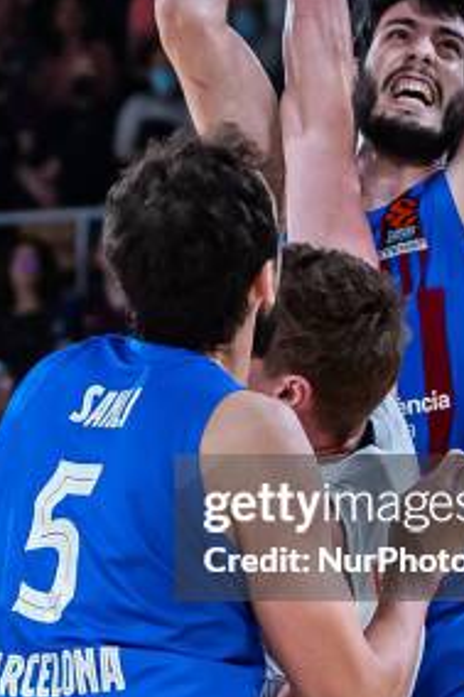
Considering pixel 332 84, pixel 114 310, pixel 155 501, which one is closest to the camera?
pixel 155 501

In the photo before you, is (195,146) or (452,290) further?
(452,290)

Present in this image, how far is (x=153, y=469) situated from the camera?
12.4 ft

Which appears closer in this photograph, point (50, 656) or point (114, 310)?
point (50, 656)

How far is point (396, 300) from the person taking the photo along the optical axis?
425 centimetres

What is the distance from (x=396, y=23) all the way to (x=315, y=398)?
1.55 m

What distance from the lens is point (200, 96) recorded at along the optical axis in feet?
17.5

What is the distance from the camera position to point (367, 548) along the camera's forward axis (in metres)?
4.33

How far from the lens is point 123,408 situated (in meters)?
3.84

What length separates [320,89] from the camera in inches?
192

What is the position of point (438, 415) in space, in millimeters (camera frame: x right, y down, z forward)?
(405, 133, 5318)

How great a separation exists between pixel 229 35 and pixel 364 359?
4.29 feet

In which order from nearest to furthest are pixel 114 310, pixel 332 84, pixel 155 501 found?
pixel 155 501
pixel 332 84
pixel 114 310

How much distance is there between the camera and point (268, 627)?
3736mm

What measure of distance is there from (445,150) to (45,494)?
190 centimetres

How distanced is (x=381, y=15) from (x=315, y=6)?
2.73 feet

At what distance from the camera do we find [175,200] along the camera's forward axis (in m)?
3.90

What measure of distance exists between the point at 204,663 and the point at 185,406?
1.18ft

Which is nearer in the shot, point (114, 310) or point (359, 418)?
point (359, 418)

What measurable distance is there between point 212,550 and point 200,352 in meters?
0.33

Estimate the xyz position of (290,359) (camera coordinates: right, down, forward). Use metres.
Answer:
(0.09, 0.02, 4.22)

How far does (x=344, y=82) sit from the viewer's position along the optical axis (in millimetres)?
4892

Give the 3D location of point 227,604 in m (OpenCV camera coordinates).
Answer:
(-0.01, 0.36, 3.78)
